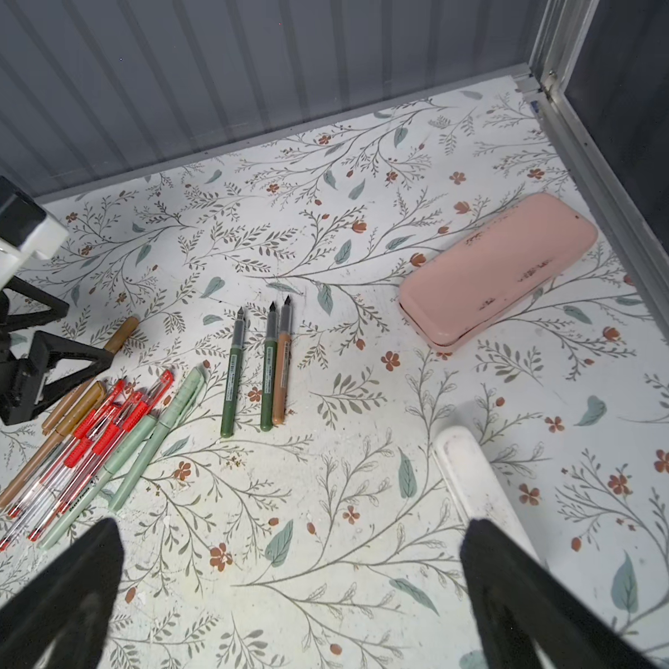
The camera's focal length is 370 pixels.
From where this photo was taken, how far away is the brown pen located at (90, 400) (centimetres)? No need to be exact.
38 cm
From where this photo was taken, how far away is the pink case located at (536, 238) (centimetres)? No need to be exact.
32 cm
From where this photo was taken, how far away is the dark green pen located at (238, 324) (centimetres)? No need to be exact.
38 cm
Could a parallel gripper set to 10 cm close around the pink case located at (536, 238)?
Yes
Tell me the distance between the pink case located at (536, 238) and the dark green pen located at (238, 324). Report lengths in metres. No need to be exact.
0.28 m
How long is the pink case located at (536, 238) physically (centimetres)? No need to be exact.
17 cm
